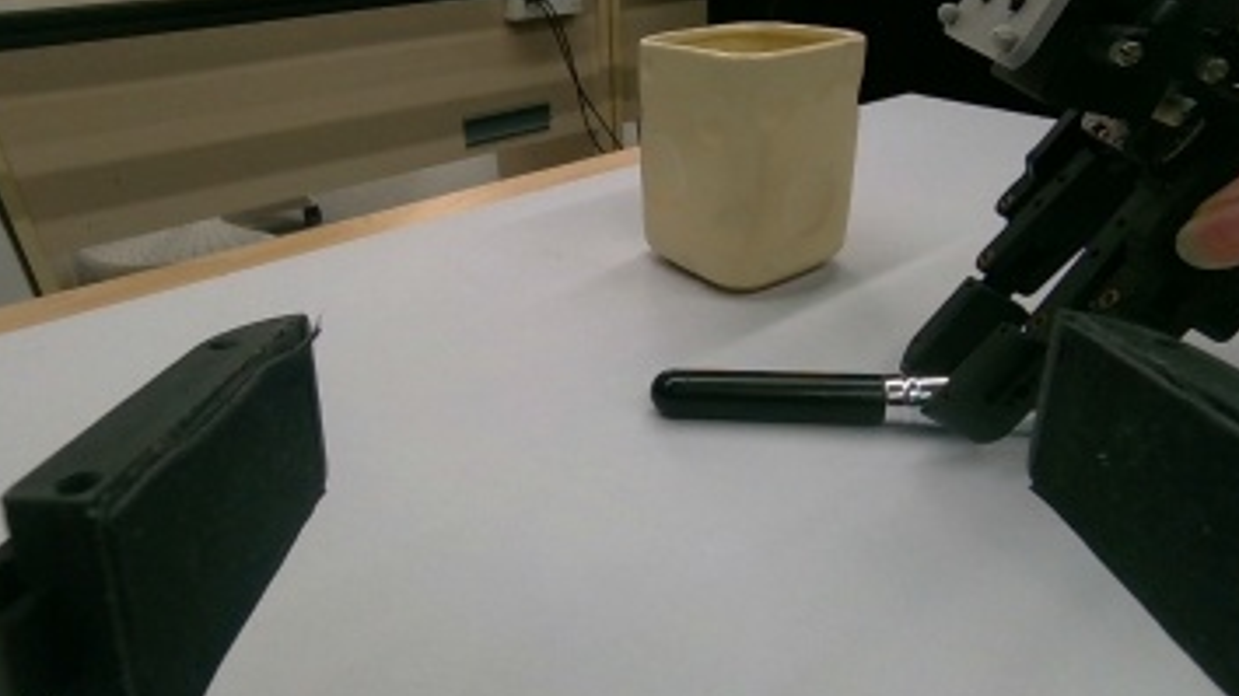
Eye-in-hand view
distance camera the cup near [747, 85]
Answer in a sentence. The cup near [747, 85] lies at roughly 12.0 in from the camera.
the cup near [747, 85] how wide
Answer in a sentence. The real-world width of the cup near [747, 85] is close to 3.8 in.
